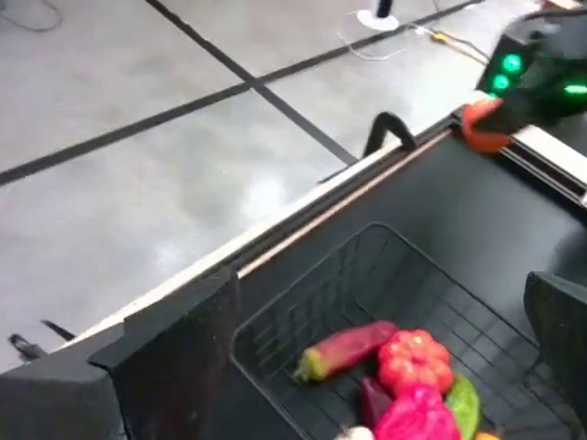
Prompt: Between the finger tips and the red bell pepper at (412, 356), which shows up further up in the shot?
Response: the finger tips

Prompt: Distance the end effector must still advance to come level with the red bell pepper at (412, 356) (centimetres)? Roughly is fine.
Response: 25 cm

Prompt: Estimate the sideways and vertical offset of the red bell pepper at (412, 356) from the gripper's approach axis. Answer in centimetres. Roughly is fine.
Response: 5 cm right, 22 cm down

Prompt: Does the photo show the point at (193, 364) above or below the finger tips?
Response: below

